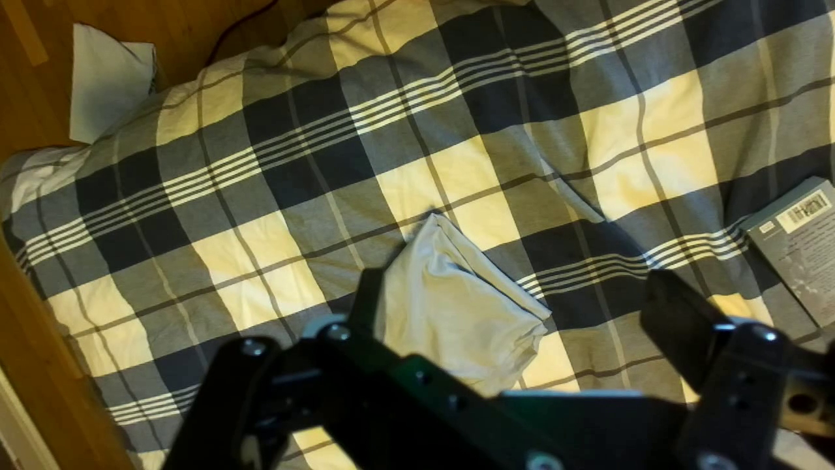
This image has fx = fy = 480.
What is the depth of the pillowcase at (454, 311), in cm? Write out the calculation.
True size ~ 25.6 cm
Opposite edges: (392, 263), (526, 366)
Size in pixels = sqrt((526 - 392)**2 + (366 - 263)**2) = 169 px
Depth = focal length * true size / size in pixels = 480 * 25.6 / 169 = 72.7 cm
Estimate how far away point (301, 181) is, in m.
0.692
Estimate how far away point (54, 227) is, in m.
0.772
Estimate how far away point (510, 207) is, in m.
0.664
